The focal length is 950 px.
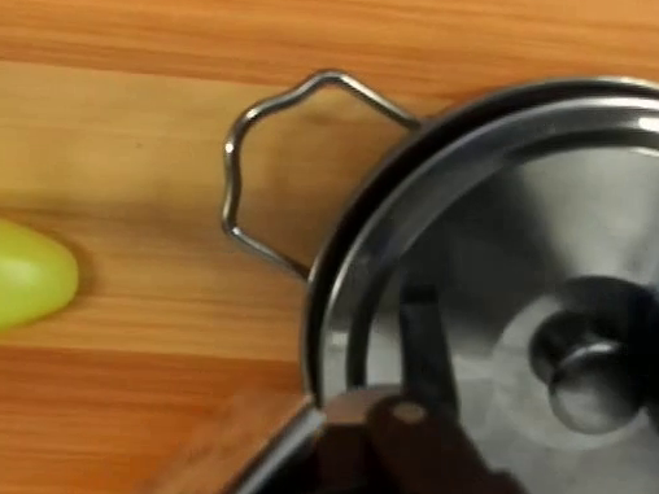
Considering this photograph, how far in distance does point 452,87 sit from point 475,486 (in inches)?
4.11

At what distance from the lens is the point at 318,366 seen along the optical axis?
180 millimetres

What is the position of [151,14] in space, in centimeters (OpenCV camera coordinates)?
(-3.4, -4.4, 18.5)

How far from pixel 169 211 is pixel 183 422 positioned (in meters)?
0.049

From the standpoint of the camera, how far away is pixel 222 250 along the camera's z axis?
20.0 centimetres

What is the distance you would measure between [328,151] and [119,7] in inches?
1.89

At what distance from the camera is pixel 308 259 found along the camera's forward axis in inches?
7.91

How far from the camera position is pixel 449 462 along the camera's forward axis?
109 millimetres

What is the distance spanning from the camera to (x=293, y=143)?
0.633 ft

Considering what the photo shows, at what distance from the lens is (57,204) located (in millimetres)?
197

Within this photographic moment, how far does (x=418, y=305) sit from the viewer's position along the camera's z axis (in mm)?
172

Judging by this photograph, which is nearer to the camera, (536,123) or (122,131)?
(536,123)

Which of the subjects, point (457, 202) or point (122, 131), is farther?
point (122, 131)

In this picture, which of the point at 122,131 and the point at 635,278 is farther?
the point at 122,131

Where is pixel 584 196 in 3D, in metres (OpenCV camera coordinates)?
(0.045, -0.009, 0.167)

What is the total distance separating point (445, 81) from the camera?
0.619 ft

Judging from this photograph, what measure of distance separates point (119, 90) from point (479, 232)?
7.6cm
